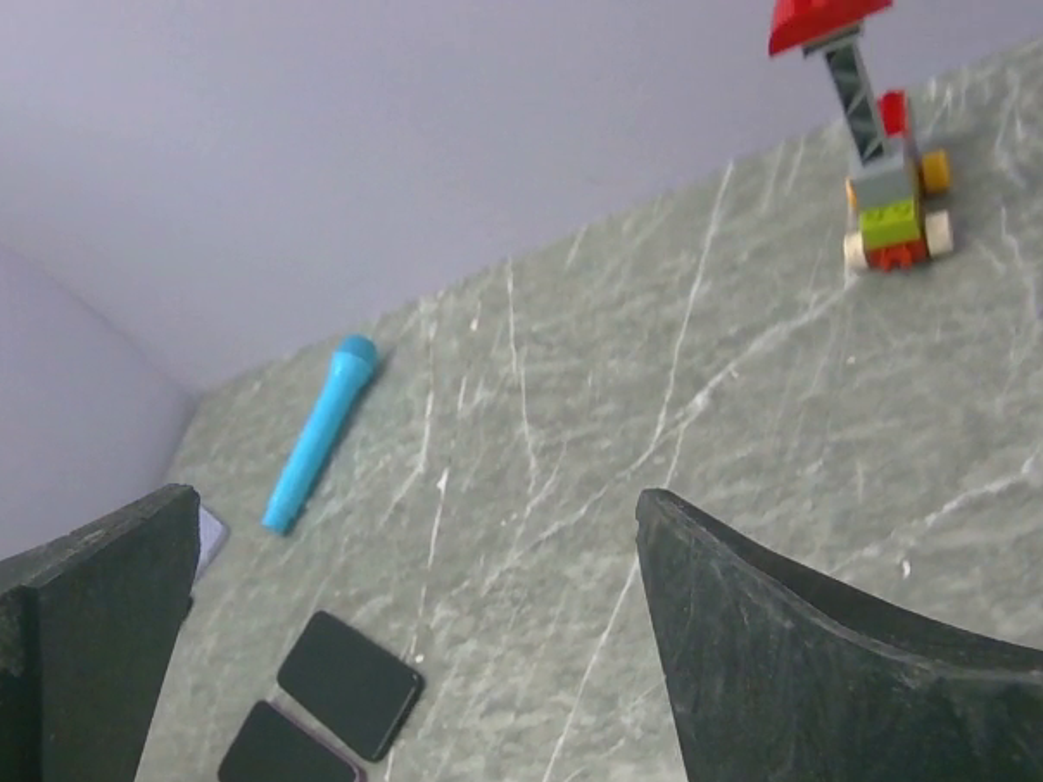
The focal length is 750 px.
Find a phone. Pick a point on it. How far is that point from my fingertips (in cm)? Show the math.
Where the fingertips would meet: pixel (412, 505), depth ≈ 14.9 cm
Phone: pixel (354, 686), depth ≈ 57.7 cm
Forward = object depth - fingertip depth = 57.7 - 14.9 = 42.8 cm
Right of the fingertips ≈ -6.1 cm
Down from the fingertips ≈ 19.4 cm
Straight-line distance = √(forward² + right² + down²) = √(42.8² + (-6.1)² + 19.4²) = 47.4 cm
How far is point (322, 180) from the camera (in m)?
0.793
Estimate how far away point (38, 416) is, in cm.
94.4
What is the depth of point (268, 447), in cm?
89.7
